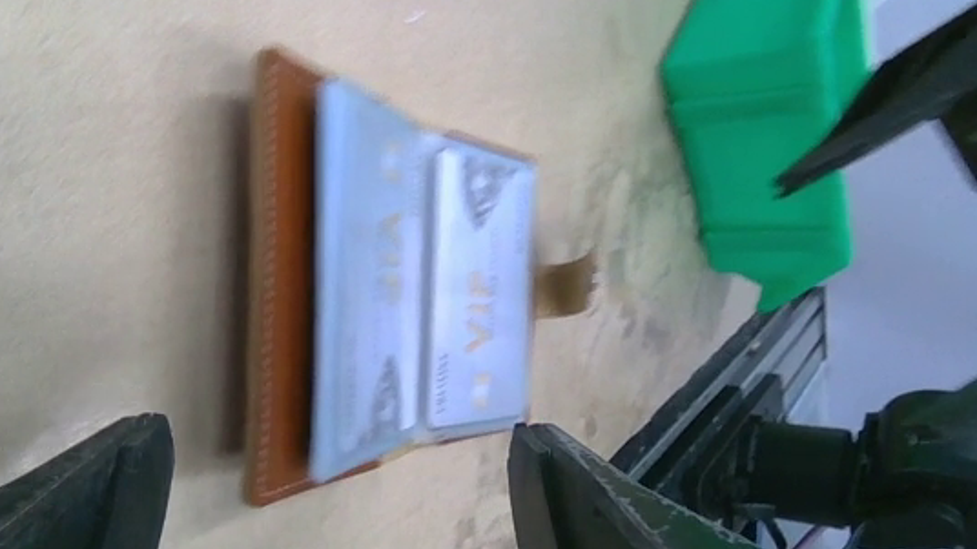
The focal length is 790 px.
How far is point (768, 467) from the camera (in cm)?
49.7
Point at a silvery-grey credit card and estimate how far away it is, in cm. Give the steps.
Position in the image: (483, 181)
Edges: (474, 432), (484, 148)
Apparent size = sqrt((484 - 474)**2 + (432 - 148)**2) = 284 px
Real size ~ 9.4 cm
Distance from the camera = focal length * real size / apparent size = 790 * 9.4 / 284 = 26.1 cm
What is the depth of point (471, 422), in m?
0.258
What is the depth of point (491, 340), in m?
0.266
